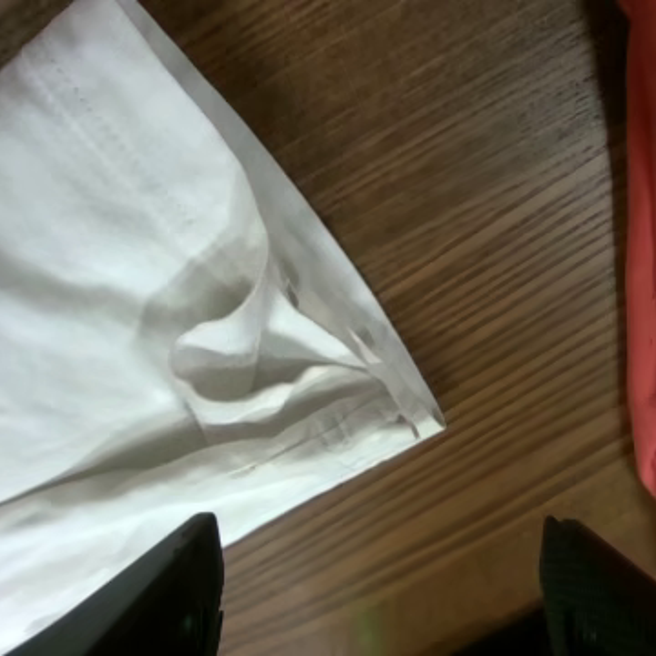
The gripper needs to line up with the white fabric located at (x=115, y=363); what side-to-side move does that take? Give it in cm.
From here, 8.6cm to the left.
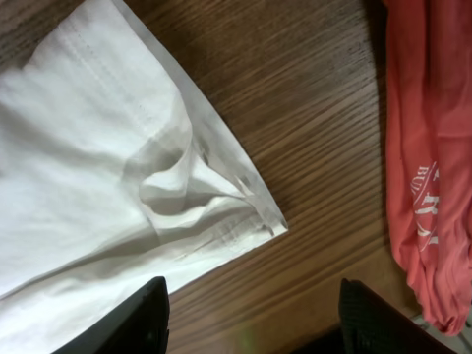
The gripper needs to line up with the white fabric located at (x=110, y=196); what side-to-side move does that take? Give it in cm.
From here, 8.5cm to the left.
